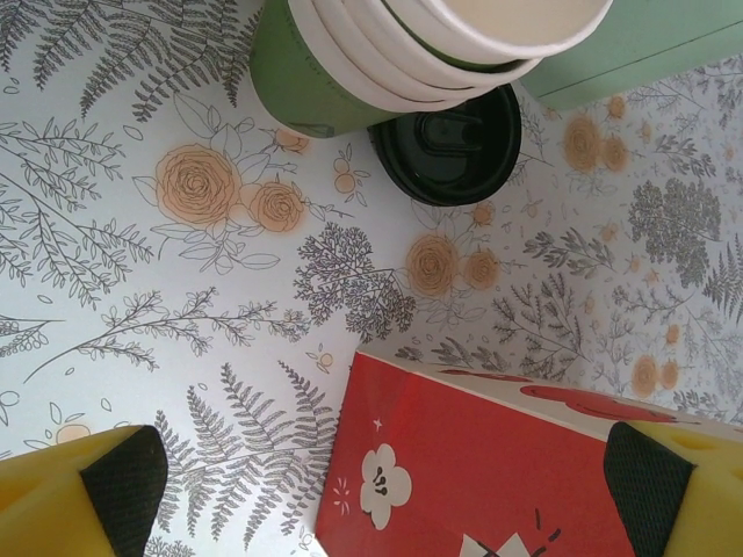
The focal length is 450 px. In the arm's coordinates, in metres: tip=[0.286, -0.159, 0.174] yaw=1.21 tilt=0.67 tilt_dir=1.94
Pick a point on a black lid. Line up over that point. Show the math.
Black lid: pixel (449, 157)
Going straight down, the gripper lands at: (224, 341)
Gap right in the picture ≈ 0.130 m
Gap up in the picture ≈ 0.103 m
Picture right, in the arm's axes = (cos(yaw), sin(yaw)) = (cos(1.21), sin(1.21)) = (0.353, 0.936)
Picture up, in the arm's axes = (-sin(yaw), cos(yaw)) = (-0.936, 0.353)
Move = gap right × picture right + gap up × picture up = 0.130 × (0.353, 0.936) + 0.103 × (-0.936, 0.353) = (-0.051, 0.158) m
New position = tip + move = (0.286, -0.159) + (-0.051, 0.158) = (0.235, -0.001) m
Distance to move = √((-0.051)² + 0.158²) = 0.166 m
Lined up before the move (within 0.02 m)? 0.166 ≥ 0.02, so no
